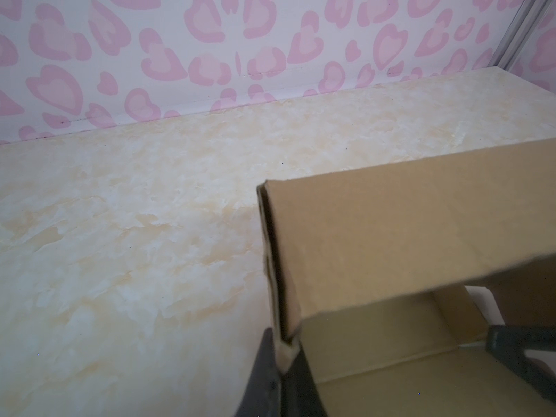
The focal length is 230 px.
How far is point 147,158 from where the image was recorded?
35.8 centimetres

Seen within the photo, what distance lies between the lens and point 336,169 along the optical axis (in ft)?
1.077

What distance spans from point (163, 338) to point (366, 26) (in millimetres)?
552

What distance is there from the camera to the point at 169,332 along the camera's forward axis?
8.10 inches

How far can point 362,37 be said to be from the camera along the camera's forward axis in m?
0.447

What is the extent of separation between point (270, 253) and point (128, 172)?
0.346m

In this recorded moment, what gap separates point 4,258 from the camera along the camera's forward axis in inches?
10.16

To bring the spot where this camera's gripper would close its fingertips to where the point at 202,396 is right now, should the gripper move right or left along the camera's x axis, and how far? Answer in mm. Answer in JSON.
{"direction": "left", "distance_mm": 56}

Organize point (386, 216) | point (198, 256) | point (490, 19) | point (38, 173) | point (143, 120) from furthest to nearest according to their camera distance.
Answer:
point (490, 19), point (143, 120), point (38, 173), point (198, 256), point (386, 216)

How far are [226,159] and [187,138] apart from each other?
3.54 inches

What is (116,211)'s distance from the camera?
295mm

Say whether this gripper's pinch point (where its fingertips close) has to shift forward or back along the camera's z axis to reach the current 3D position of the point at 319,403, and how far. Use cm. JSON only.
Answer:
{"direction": "back", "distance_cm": 3.4}

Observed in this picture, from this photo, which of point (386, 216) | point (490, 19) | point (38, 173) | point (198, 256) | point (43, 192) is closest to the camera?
point (386, 216)

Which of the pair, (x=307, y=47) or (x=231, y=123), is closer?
(x=231, y=123)

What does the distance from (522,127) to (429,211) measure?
0.469 metres

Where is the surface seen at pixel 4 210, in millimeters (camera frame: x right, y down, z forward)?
(-353, 3, 302)

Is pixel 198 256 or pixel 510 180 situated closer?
pixel 510 180

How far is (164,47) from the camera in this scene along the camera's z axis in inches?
15.23

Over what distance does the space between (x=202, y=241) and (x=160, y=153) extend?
0.182 meters

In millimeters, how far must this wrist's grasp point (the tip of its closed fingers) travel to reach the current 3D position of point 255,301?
130

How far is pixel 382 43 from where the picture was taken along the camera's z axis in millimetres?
463

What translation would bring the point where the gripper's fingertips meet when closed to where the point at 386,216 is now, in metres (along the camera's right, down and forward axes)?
(0.036, -0.048, -0.018)

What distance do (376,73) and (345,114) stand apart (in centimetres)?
17.0

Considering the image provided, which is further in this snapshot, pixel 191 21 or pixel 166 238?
pixel 191 21

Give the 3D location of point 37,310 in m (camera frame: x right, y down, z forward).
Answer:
(-0.227, 0.091, 0.221)

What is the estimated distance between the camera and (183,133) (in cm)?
39.7

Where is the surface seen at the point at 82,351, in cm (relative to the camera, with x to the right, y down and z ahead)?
(-16.6, 11.3, 19.8)
